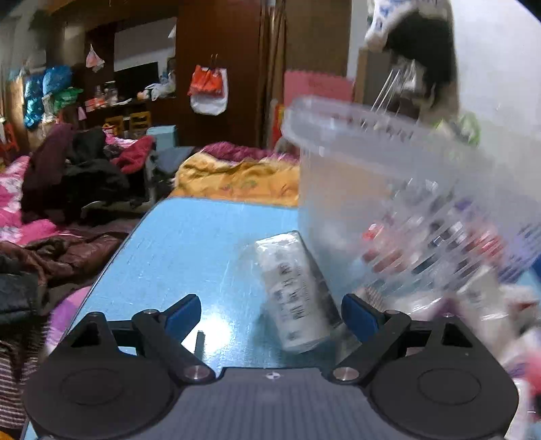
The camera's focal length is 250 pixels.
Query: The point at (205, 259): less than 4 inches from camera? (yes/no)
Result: no
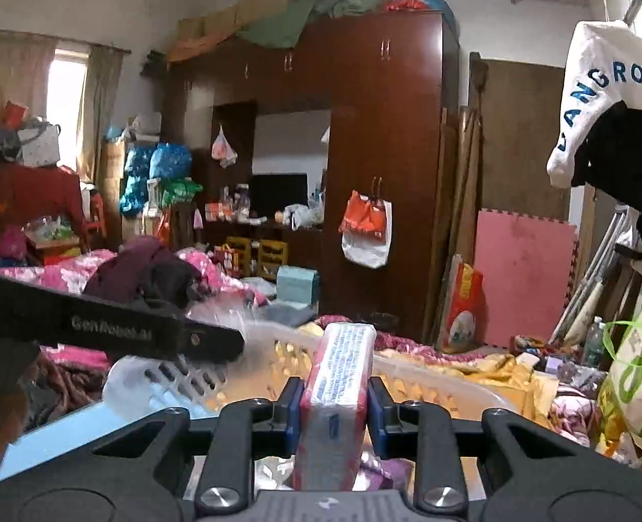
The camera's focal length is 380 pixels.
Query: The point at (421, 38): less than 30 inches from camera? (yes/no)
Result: no
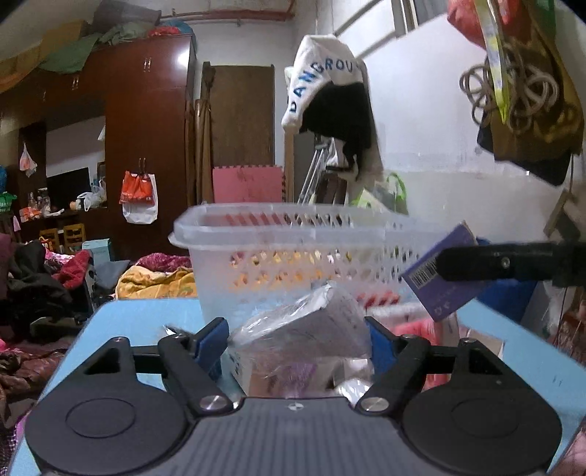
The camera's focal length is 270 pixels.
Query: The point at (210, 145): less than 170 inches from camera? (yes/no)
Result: yes
